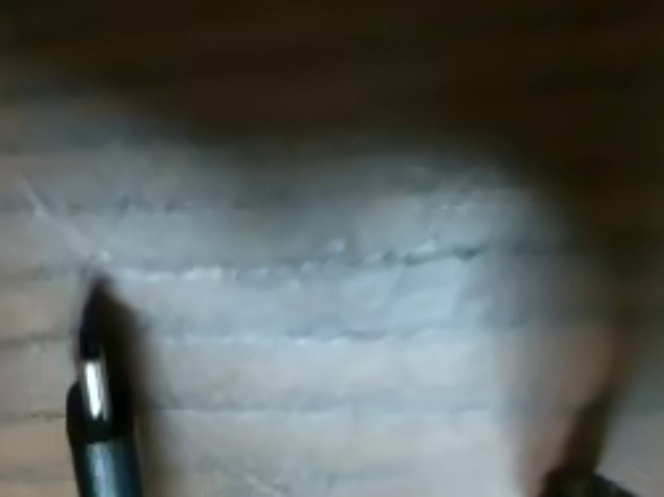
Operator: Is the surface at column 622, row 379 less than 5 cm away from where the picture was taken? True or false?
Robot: False.
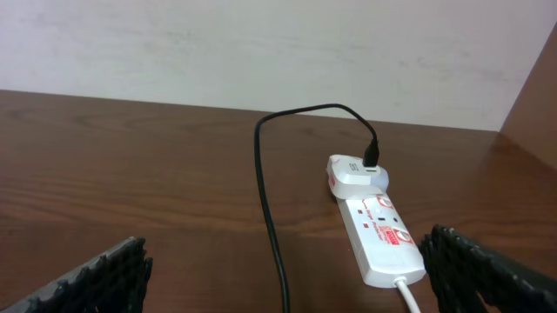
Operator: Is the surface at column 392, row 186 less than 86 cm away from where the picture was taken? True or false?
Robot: True.
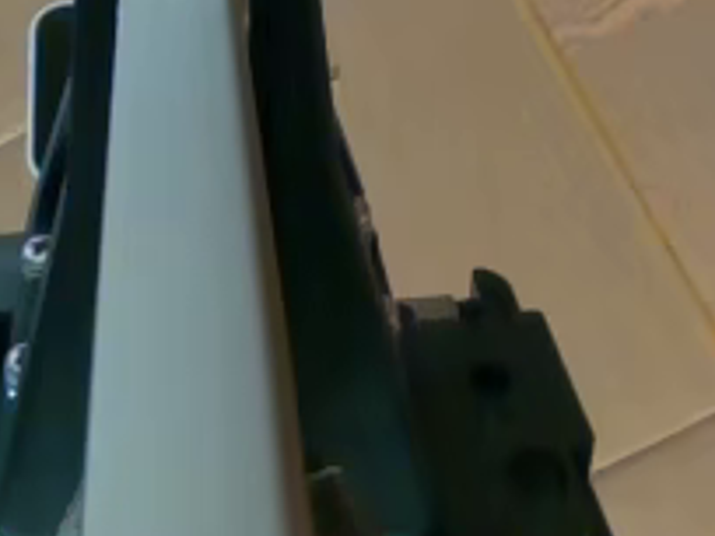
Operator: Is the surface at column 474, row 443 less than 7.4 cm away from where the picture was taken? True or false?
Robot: False.
